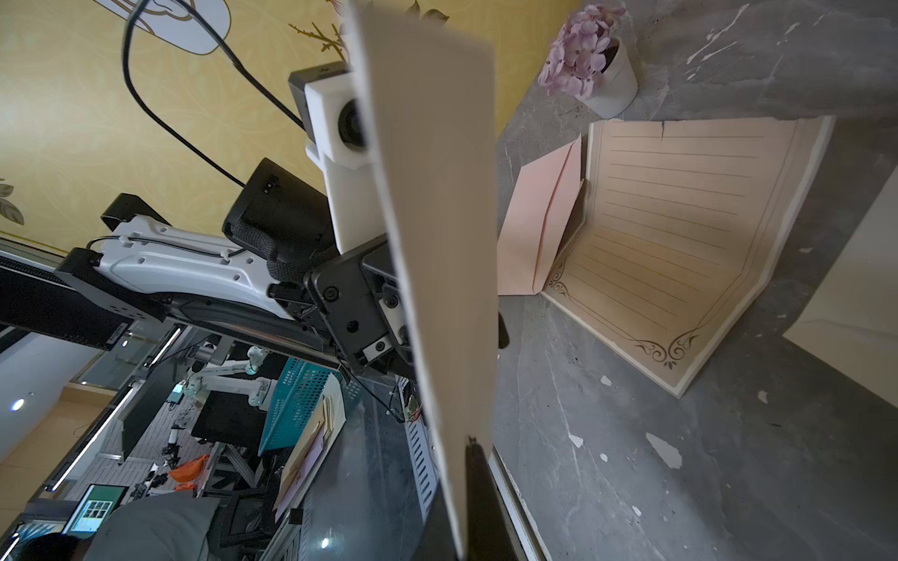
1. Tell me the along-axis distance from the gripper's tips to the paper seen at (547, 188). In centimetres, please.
Still 39.5 cm.
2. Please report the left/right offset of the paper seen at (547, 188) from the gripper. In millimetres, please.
122 mm right.
